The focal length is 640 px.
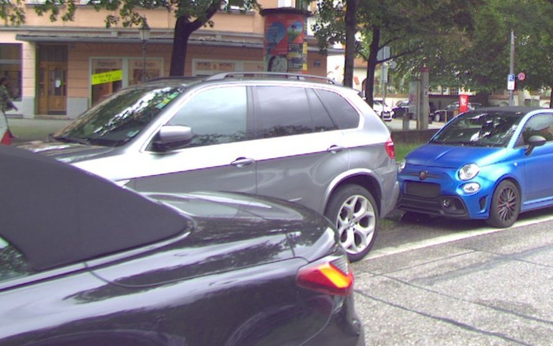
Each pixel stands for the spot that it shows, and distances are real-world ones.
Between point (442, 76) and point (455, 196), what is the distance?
40317mm

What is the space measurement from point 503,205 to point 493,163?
0.53m

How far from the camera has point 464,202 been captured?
7.60 m

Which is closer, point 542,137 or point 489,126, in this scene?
point 542,137

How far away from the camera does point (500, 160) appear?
25.5 ft

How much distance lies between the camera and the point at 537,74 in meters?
43.8

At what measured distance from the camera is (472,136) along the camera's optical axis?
862 cm

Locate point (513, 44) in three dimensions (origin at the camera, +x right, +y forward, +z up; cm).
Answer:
(1561, 4025, 807)

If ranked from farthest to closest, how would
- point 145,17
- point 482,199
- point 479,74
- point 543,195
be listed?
point 479,74 → point 145,17 → point 543,195 → point 482,199

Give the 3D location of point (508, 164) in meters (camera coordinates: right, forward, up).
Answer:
(2.90, 7.78, 0.10)

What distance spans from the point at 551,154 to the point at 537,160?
353 mm

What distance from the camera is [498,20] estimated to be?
18.0 metres

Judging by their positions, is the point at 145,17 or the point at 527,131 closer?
the point at 527,131

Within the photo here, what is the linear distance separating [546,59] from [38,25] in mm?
33027

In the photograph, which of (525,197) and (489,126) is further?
(489,126)

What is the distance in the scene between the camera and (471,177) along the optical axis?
761 centimetres

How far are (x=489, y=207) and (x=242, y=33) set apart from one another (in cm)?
2431

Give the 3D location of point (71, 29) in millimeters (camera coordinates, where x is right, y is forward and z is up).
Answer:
(-9470, 29897, 6423)

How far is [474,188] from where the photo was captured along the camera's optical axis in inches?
306

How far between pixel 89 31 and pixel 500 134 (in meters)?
25.1

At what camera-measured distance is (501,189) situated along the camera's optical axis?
765 cm

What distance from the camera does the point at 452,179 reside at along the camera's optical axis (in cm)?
771

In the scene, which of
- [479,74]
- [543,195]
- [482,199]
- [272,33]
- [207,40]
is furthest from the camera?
[479,74]
